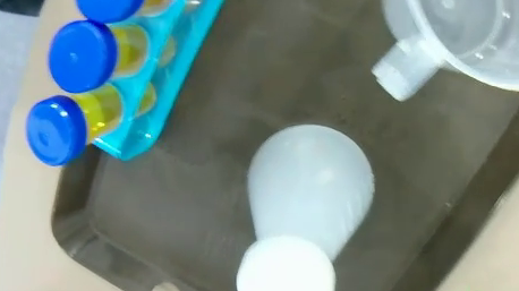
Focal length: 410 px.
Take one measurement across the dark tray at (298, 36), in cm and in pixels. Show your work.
Real size ≈ 22.8 cm
Edges: (197, 59), (450, 269)
Apparent size = √((450 − 197)² + (269 − 59)²) = 329 px
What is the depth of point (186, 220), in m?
0.308
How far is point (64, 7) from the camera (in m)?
0.257
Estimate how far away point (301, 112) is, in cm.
27.0
